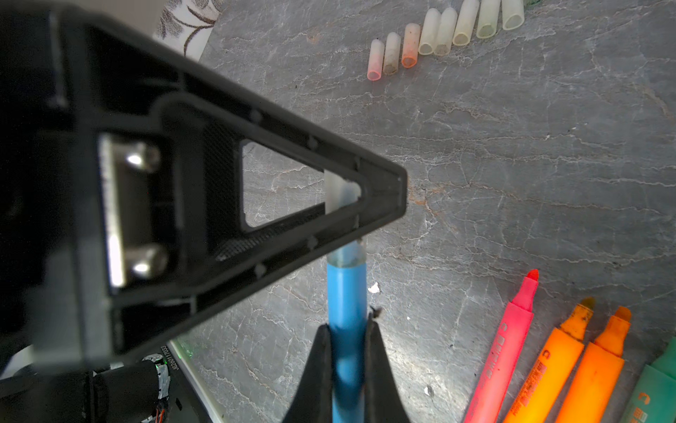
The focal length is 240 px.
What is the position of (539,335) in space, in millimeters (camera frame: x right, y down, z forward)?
(131, 85, 163)

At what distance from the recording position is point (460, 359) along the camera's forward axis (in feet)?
0.589

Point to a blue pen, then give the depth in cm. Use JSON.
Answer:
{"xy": [347, 289], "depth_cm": 8.2}

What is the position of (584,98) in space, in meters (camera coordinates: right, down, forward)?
(0.174, -0.071, 0.175)

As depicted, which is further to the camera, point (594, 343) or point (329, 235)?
point (594, 343)

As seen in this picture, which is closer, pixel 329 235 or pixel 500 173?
pixel 329 235

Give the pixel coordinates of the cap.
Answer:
[340, 194]

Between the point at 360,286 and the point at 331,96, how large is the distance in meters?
0.253

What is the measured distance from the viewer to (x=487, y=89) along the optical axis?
207 mm

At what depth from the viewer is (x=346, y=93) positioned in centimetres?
27.9

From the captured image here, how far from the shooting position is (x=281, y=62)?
34.5 centimetres

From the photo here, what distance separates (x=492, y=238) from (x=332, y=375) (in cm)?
16.1

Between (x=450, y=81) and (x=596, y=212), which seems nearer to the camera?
(x=596, y=212)

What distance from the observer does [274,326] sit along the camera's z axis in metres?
0.261

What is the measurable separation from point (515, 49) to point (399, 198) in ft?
0.706

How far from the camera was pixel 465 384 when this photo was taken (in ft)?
0.576

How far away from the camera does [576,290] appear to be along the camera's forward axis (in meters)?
0.158

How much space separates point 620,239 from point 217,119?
0.231 metres

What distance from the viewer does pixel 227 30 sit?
436 mm
